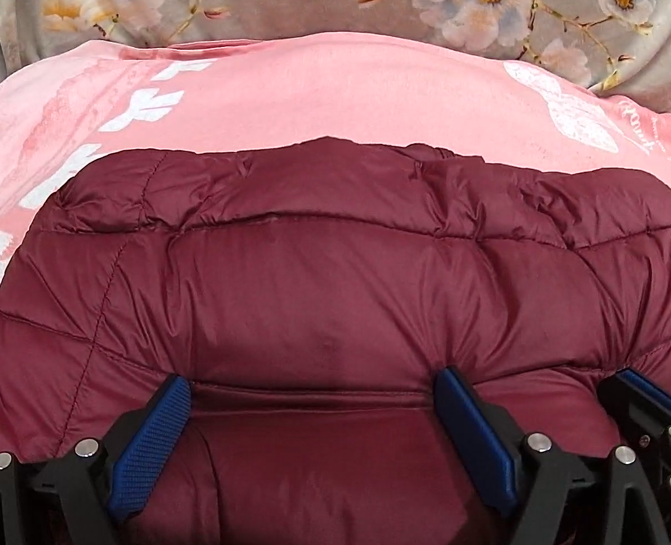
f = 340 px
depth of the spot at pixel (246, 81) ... 0.38 meters.
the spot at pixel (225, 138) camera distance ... 0.29 meters.
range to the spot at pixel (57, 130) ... 0.32 meters.
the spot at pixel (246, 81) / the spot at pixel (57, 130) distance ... 0.27 meters.
